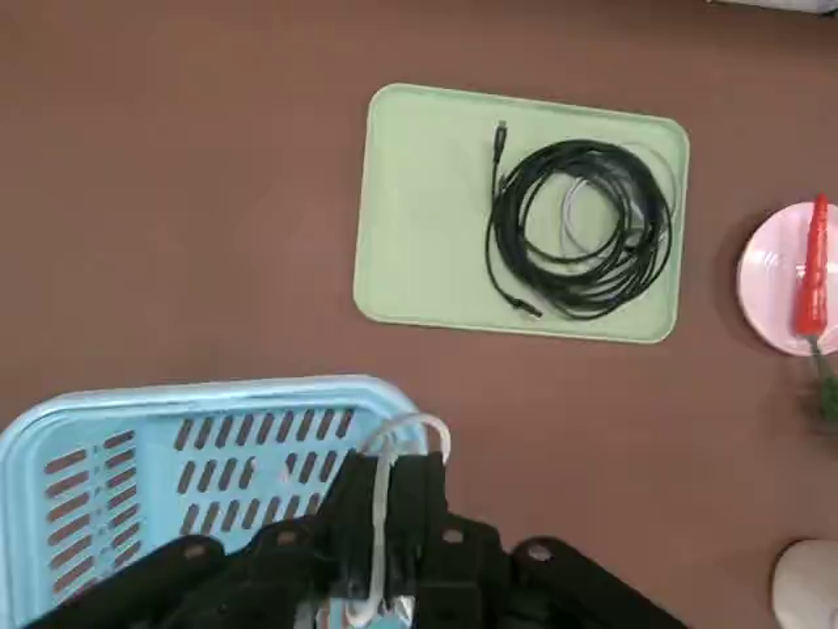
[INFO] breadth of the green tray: 27.1cm
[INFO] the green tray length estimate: 38.2cm
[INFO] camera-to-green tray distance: 57.1cm
